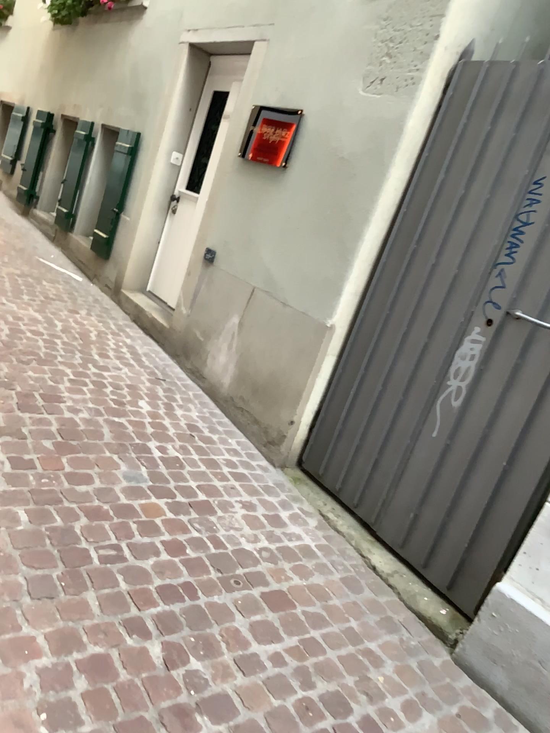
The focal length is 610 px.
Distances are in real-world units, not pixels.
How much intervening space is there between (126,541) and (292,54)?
275 centimetres

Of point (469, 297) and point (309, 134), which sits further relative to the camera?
point (309, 134)

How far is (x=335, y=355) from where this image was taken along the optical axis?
9.78 ft

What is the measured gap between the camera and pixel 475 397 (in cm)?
236

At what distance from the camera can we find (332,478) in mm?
2908

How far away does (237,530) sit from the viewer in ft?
7.89

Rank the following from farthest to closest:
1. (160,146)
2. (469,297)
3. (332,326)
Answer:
(160,146)
(332,326)
(469,297)

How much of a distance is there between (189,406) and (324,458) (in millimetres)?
870

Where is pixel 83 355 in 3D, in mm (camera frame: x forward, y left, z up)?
(3557, 1111, 20)

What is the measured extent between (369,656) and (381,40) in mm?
2617

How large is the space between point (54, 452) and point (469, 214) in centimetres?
194

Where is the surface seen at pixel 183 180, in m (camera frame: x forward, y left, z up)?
(4.69, 0.70, 1.37)

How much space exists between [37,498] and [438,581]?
1.52 m

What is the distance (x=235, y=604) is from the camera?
1.97 metres

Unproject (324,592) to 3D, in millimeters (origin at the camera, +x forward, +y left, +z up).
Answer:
(2211, -179, -847)

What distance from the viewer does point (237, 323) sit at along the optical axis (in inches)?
138

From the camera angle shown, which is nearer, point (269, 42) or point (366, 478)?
point (366, 478)

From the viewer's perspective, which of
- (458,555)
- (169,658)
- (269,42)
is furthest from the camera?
(269,42)

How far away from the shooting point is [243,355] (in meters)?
3.43

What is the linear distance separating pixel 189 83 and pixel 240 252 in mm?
1807

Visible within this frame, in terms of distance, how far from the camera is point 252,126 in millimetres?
3611

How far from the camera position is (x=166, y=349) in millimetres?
4168

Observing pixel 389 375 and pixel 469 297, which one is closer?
pixel 469 297
